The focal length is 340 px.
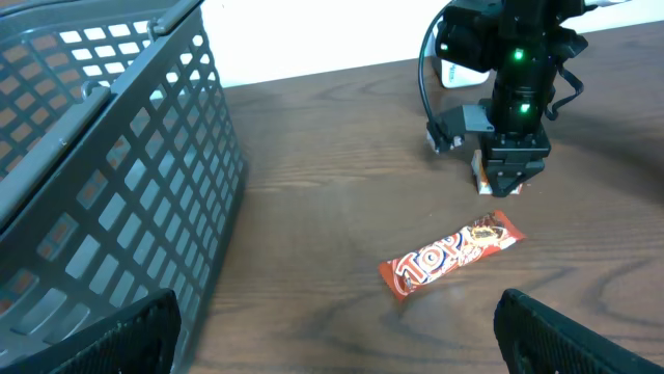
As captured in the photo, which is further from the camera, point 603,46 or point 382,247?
point 603,46

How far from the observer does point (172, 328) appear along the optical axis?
0.327 ft

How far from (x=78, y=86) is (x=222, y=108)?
22.0cm

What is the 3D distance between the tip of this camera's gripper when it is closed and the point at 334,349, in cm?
29.2

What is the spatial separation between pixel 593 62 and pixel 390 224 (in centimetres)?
53.6

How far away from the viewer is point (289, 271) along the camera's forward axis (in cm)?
42.2

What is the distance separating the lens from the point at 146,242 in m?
0.269

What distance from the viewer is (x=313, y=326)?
0.372 metres

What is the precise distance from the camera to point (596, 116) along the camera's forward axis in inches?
20.98

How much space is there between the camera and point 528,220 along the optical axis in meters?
0.425

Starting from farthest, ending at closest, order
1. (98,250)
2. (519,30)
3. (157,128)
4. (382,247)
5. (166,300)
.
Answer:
1. (382,247)
2. (519,30)
3. (157,128)
4. (98,250)
5. (166,300)

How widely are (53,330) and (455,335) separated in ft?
1.092

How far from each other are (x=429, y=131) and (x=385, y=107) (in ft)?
0.701

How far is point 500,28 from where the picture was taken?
31.9 centimetres

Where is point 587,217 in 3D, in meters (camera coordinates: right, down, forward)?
(0.315, 0.038, 0.415)

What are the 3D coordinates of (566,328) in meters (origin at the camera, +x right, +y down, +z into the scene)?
(0.048, 0.029, 0.069)

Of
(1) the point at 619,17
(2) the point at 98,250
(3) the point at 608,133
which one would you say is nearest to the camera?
(2) the point at 98,250

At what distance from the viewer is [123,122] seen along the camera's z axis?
23.5cm

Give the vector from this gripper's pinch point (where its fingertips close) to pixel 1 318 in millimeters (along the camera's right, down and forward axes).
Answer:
(-158, 29, 64)

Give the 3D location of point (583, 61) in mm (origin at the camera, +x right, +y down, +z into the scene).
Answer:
(475, -240, 637)

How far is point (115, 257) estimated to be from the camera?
23.2 centimetres

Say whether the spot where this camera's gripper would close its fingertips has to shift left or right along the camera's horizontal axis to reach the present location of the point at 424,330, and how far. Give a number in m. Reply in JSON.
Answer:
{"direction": "right", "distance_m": 0.096}

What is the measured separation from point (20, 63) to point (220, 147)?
262 mm

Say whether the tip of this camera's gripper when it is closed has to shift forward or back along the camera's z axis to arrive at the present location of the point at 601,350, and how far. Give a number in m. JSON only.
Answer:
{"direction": "back", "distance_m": 0.035}

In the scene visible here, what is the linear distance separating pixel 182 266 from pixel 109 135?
150 mm

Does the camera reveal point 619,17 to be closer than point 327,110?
No
